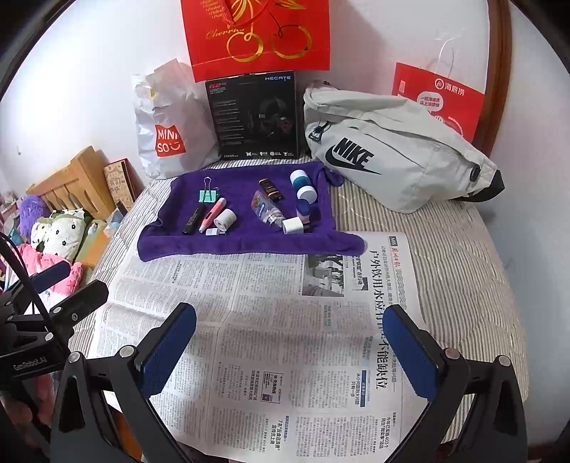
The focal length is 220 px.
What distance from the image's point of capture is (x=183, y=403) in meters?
0.197

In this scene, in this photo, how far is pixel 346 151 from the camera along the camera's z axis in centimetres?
40.7

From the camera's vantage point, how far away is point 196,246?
345mm

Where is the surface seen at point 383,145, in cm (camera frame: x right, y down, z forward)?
(17.1, -17.8, 34.6)

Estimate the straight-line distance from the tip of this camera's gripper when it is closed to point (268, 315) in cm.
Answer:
17.0

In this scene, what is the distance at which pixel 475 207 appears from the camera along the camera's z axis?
40.6 cm

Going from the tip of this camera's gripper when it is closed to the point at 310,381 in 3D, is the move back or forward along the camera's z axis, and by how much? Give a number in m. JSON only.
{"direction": "forward", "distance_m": 0.092}

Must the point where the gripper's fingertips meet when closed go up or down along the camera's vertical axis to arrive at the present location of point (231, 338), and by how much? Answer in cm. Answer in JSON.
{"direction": "down", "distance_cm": 8.9}

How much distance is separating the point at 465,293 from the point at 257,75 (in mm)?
587

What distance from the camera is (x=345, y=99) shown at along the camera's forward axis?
358 millimetres

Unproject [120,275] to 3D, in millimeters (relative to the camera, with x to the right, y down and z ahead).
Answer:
(-334, 65, 333)

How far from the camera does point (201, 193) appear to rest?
437 mm

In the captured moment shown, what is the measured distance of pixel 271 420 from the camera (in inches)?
7.56

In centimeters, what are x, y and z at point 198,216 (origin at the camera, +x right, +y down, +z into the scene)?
(-18.0, -5.2, 40.2)

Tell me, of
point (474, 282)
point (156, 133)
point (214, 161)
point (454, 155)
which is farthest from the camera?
point (214, 161)

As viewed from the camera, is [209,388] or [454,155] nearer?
[209,388]

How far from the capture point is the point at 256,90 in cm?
39.8

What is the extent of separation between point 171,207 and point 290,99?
1.147 ft

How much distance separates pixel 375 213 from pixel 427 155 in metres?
0.154

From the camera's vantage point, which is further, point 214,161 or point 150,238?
point 214,161

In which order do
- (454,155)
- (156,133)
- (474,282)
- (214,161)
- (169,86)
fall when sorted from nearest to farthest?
(454,155), (474,282), (169,86), (156,133), (214,161)

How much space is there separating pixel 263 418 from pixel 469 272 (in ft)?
1.322

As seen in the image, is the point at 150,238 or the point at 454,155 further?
the point at 150,238

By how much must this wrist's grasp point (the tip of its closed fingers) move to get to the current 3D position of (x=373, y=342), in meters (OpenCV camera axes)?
(0.104, 0.091, 0.113)

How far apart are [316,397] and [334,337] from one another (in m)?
0.080

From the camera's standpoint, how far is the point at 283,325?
27.1 centimetres

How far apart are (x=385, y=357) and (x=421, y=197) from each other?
11.38 inches
